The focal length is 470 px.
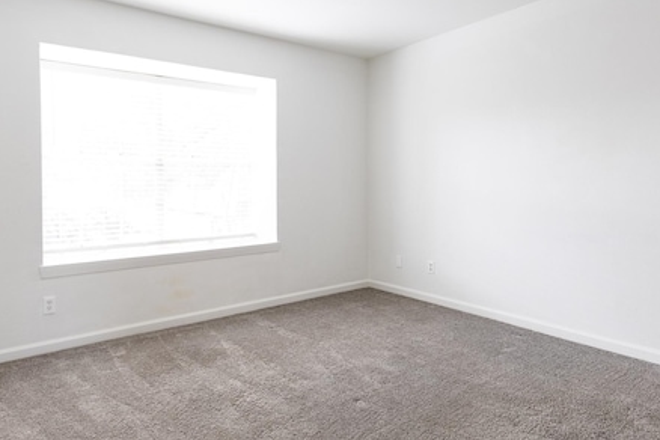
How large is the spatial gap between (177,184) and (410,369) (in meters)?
2.54

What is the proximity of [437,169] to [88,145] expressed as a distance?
2.97 meters

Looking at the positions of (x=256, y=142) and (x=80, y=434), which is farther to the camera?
(x=256, y=142)

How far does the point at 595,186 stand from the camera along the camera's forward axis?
3193mm

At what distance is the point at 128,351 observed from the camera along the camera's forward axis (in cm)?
327

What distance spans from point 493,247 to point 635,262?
3.47 feet

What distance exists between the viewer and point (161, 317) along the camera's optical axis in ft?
12.3

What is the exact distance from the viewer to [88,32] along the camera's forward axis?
3277 mm

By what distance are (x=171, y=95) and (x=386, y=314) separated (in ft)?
8.79

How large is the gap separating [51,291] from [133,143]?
4.33 feet

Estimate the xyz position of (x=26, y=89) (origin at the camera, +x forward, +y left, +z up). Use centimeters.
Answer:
(308, 201, 87)

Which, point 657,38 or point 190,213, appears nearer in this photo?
point 657,38

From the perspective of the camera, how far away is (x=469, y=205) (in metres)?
4.05

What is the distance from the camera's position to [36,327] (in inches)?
127

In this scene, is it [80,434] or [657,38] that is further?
[657,38]

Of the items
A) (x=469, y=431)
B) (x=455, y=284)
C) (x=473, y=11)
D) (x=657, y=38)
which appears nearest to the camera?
(x=469, y=431)

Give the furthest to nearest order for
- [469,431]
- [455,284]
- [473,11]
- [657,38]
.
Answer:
[455,284] > [473,11] > [657,38] > [469,431]

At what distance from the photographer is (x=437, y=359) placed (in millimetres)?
3107

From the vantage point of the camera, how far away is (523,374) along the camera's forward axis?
286 centimetres

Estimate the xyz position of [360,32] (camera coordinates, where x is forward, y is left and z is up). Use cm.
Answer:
(402, -28, 166)

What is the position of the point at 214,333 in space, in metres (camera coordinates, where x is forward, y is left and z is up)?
(3.63, 0.87, -0.85)

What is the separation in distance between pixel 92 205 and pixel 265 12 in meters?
2.05

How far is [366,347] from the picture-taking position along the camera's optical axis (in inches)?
131
